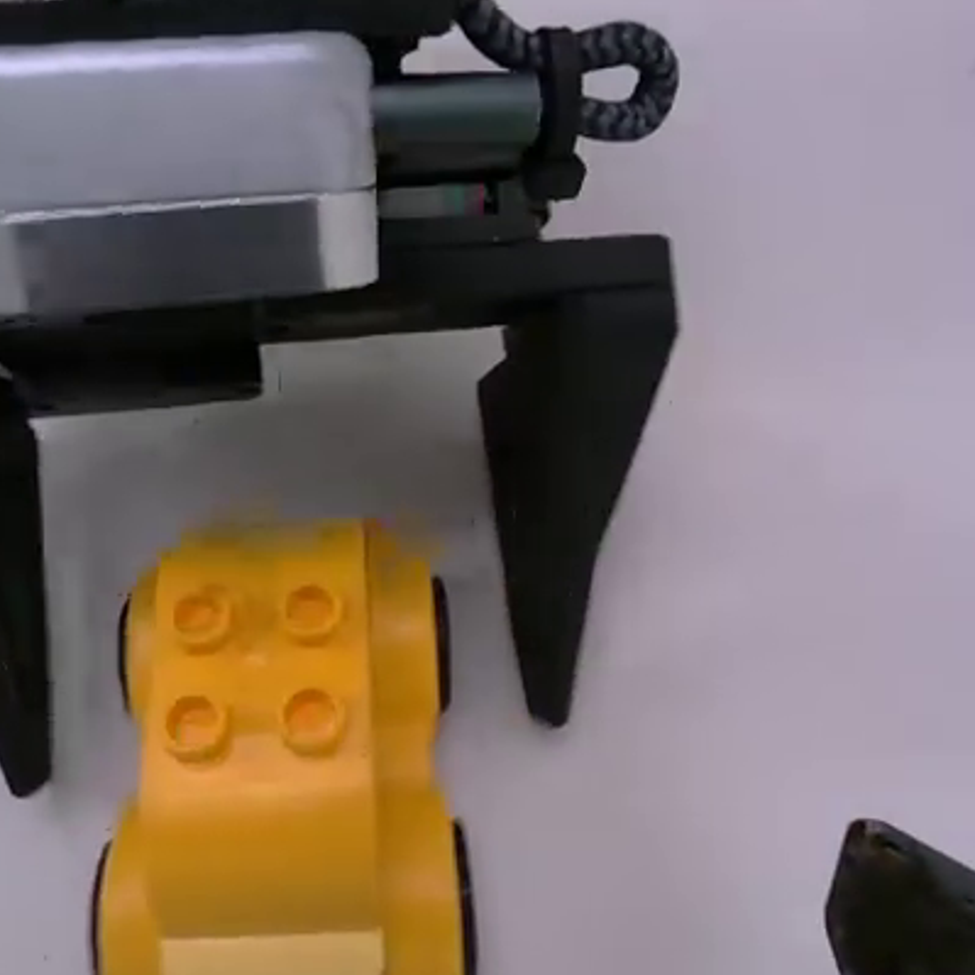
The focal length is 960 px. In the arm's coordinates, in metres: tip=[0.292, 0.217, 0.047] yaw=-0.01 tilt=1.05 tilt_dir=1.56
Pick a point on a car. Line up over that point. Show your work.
Car: pixel (274, 836)
Going straight down, the gripper lands at: (370, 969)
Gap right in the image ≈ -0.012 m
Gap up in the image ≈ 0.014 m
Image right, in the arm's axes = (cos(yaw), sin(yaw)) = (cos(-0.01), sin(-0.01)) = (1.000, -0.010)
Image up, in the arm's axes = (-sin(yaw), cos(yaw)) = (0.010, 1.000)
Move = gap right × image right + gap up × image up = -0.012 × (1.000, -0.010) + 0.014 × (0.010, 1.000) = (-0.012, 0.014) m
Target = tip + move = (0.292, 0.217) + (-0.012, 0.014) = (0.280, 0.231) m
Distance to move = √((-0.012)² + 0.014²) = 0.018 m
Already lined up (within 0.02 m)? 0.018 < 0.02, so yes
